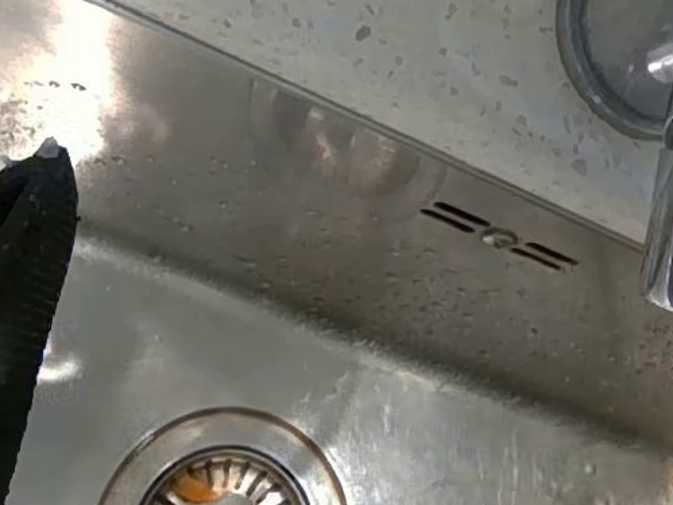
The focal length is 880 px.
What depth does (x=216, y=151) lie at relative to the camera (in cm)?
23.5

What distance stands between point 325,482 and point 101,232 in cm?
14.5

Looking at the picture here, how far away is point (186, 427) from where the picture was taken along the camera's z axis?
370 mm

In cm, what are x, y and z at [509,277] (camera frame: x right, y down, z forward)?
(5.2, 0.8, 26.8)

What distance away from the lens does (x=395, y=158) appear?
210mm

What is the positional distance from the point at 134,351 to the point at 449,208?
0.605 ft

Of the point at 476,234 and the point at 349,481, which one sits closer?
the point at 476,234

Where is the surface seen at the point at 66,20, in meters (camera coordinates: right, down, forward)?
(-0.059, -0.050, 0.187)

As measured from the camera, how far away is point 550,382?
14.75 inches

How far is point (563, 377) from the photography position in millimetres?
361

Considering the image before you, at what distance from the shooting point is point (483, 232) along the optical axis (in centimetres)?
23.9

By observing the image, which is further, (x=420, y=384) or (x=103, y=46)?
(x=420, y=384)

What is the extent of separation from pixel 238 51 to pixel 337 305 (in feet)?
0.604

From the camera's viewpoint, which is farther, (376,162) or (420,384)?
(420,384)

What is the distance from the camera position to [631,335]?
11.55 inches

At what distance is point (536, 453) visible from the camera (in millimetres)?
418

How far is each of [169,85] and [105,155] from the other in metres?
0.069

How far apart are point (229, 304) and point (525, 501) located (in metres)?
0.169

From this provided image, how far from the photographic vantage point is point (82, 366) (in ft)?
1.174

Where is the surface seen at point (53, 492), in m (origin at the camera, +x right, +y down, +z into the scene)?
(-0.113, 0.095, 0.350)

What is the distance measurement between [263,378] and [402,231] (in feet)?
0.498
